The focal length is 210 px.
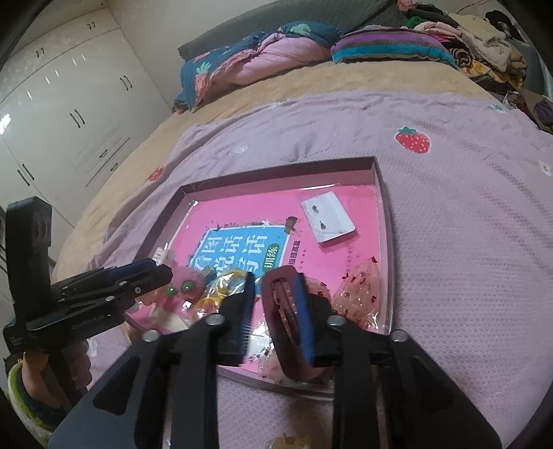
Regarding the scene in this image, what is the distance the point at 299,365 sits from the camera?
10.7 centimetres

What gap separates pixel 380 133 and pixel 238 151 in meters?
0.265

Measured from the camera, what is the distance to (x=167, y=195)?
39.5cm

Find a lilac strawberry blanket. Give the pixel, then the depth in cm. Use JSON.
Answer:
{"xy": [449, 241], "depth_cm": 15.0}

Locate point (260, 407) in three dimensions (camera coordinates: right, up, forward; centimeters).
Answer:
(-1.1, -14.7, 12.6)

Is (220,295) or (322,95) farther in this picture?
(322,95)

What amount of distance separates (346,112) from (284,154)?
0.172m

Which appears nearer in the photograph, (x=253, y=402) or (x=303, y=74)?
(x=253, y=402)

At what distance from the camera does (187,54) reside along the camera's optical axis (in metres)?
1.504

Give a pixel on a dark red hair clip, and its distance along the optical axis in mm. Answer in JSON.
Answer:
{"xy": [280, 311], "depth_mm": 137}

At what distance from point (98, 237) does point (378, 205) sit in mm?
730

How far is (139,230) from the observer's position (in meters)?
0.363

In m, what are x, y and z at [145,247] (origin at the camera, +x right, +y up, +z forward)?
(-0.191, -0.030, 0.273)

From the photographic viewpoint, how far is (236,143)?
0.427m

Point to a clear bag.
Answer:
(221, 290)

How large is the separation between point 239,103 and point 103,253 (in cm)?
73.5

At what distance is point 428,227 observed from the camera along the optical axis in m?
0.169

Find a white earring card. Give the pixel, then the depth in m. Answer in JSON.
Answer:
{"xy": [328, 217], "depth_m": 0.214}

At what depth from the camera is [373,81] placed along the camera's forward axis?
475mm

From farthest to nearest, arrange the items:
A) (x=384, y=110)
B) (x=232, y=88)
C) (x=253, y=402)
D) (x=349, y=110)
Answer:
(x=232, y=88), (x=349, y=110), (x=384, y=110), (x=253, y=402)

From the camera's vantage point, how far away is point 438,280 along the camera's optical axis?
0.448 ft
